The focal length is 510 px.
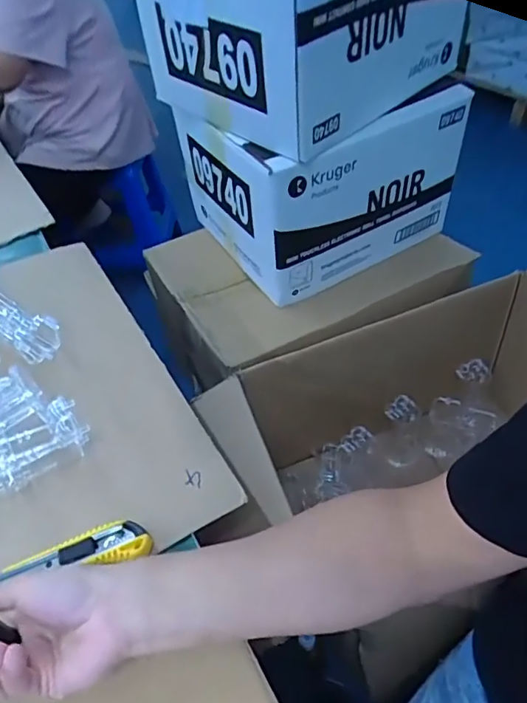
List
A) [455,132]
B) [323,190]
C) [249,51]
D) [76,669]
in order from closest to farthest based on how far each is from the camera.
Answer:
[76,669]
[249,51]
[323,190]
[455,132]

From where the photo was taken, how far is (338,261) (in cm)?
84.6

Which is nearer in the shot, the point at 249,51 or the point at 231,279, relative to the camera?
the point at 249,51

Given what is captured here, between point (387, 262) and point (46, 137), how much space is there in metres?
1.09

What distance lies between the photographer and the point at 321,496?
0.86m

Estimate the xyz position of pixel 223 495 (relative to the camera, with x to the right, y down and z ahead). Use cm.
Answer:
(-3.7, 13.1, 46.1)

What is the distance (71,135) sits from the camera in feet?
4.82

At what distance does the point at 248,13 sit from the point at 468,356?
2.143 ft

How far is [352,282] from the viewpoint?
2.951 feet

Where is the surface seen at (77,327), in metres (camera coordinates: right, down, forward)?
(-0.239, -0.031, 0.652)

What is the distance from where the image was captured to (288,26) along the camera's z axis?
1.838 ft

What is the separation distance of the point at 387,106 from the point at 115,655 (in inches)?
31.05

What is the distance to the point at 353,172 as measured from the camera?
738mm

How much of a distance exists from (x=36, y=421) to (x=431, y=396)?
71.9 centimetres

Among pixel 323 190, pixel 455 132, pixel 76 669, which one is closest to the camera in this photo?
pixel 76 669

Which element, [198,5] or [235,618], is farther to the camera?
[198,5]

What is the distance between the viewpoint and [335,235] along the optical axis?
0.80m

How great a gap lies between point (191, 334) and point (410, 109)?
485 millimetres

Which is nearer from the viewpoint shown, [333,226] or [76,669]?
[76,669]

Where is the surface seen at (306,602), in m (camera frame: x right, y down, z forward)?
(0.030, 0.175, 0.354)

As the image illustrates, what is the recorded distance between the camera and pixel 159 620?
332 mm

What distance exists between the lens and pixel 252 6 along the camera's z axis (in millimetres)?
579

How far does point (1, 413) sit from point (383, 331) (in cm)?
55.5
